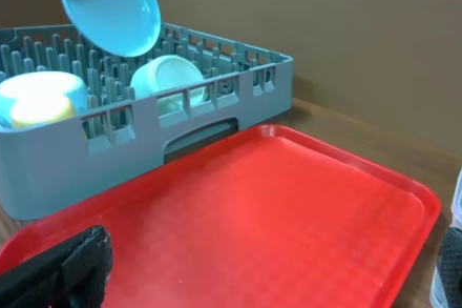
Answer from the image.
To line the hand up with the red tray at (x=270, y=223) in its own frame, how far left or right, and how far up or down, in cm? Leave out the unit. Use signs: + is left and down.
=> (0.7, 19.1)
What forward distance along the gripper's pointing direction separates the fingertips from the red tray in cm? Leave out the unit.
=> 22.2
